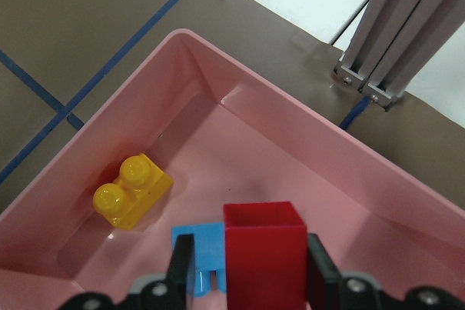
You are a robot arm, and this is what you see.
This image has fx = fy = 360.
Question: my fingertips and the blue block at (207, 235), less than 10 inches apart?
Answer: Yes.

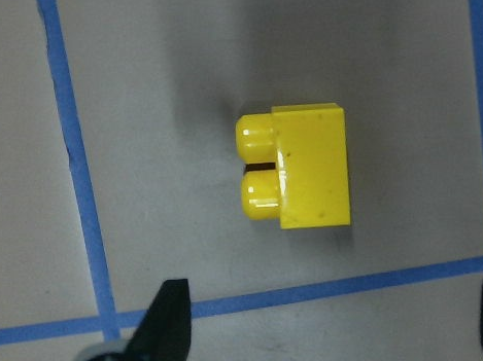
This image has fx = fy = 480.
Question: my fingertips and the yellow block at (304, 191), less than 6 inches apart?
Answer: Yes.

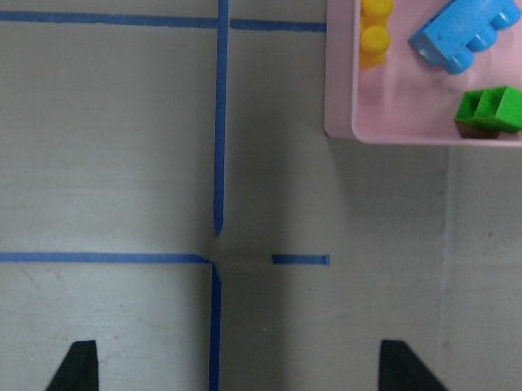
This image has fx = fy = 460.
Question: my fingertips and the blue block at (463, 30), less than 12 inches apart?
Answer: No.

